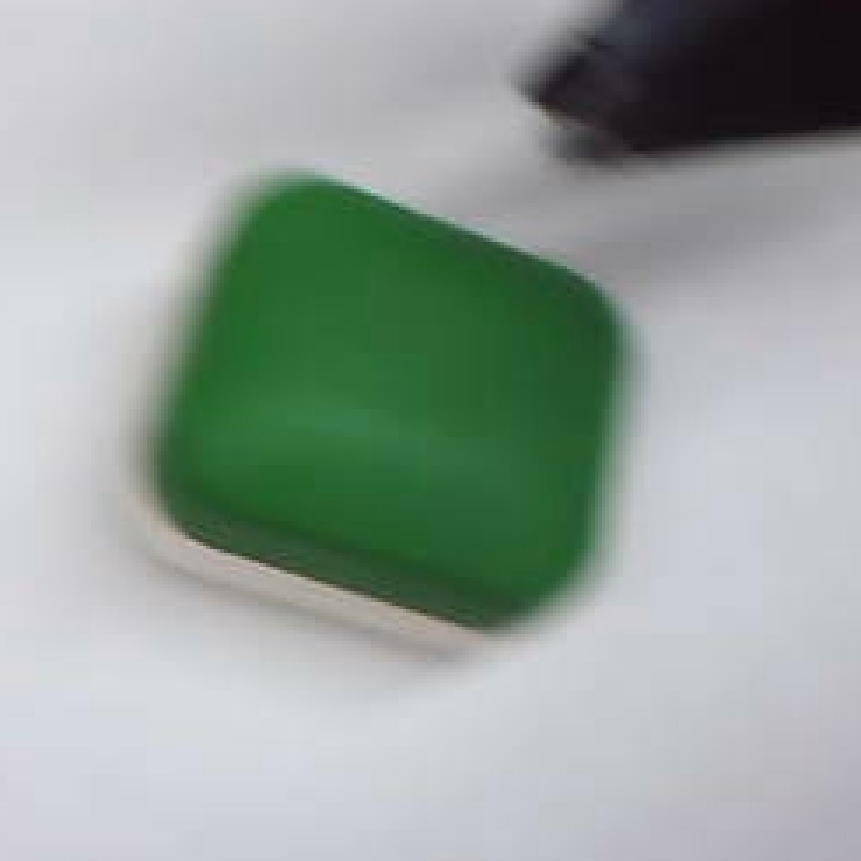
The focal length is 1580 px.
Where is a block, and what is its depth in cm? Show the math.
Position in the image: (393, 376)
Endpoints: (188, 335), (606, 475)
Apparent size = √((606 − 188)² + (475 − 335)²) = 441 px
Actual size ≈ 9.5 cm
Depth = focal length × actual size ÷ apparent size = 1580 × 9.5 ÷ 441 = 34.0 cm
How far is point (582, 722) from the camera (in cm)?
37.8
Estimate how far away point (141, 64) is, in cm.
41.6
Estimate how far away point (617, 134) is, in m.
0.324
